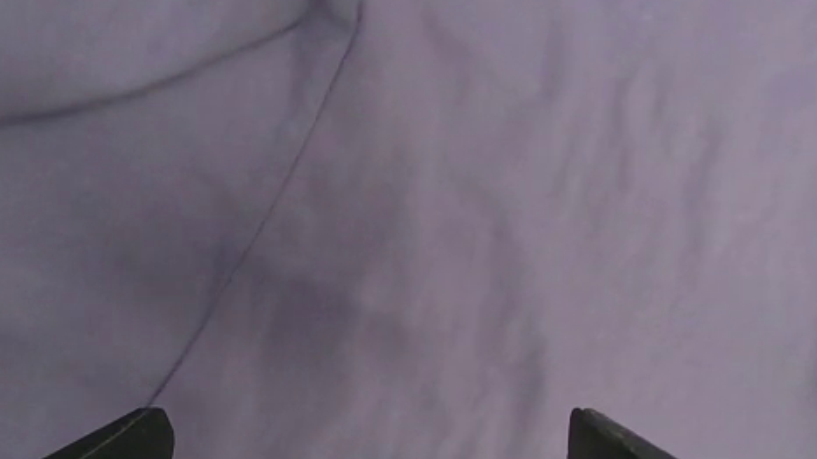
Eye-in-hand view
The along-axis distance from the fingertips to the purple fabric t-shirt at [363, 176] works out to 7 cm.
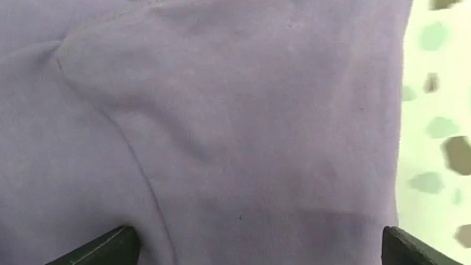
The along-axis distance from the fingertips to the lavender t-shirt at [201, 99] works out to 3 cm.
